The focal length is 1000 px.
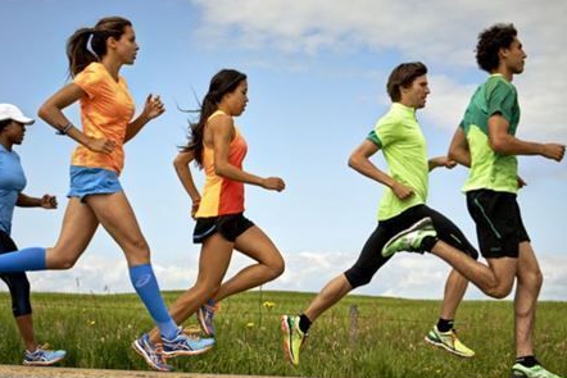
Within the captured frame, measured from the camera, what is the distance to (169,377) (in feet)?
21.4

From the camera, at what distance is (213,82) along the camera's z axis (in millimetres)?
8166

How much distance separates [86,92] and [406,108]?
2561 millimetres

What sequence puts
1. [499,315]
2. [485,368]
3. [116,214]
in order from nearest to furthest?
[116,214] < [485,368] < [499,315]

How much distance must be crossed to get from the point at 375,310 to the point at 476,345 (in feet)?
27.2

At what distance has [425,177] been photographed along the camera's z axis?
7781 mm

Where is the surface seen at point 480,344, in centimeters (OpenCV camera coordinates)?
(214, 169, 1086)

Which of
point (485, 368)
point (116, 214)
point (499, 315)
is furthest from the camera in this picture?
point (499, 315)

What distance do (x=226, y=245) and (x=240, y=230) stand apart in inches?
7.2

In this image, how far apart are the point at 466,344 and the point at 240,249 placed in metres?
3.65

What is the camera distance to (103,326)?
34.6 ft

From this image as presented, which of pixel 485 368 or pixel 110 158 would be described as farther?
pixel 485 368

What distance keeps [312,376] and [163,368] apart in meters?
1.13

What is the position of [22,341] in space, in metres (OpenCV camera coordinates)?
(-2.30, 1.34, 8.77)

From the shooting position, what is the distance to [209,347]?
7256 mm

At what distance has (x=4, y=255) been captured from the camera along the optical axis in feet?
24.5

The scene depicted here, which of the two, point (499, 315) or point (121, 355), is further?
point (499, 315)

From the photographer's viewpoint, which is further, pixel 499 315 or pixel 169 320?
pixel 499 315

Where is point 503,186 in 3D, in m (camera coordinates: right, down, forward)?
(1.55, -0.02, 7.04)

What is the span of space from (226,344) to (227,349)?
0.55 meters

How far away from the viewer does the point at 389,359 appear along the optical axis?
25.4 ft

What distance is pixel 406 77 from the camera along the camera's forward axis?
8.03 meters

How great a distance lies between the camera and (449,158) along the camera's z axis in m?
8.12
